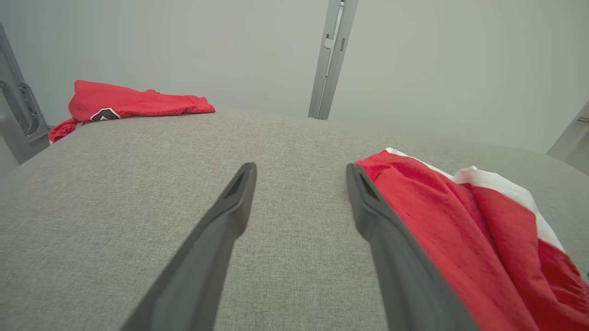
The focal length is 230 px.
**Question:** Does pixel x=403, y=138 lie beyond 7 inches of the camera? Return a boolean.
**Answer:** True

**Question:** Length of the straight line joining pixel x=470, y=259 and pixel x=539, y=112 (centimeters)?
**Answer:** 96.8

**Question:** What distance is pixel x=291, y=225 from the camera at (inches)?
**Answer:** 8.8

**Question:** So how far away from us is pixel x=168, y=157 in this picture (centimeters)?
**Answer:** 28.5

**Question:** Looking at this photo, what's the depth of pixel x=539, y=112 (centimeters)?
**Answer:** 76.1

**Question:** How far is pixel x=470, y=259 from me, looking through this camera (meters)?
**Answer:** 0.183

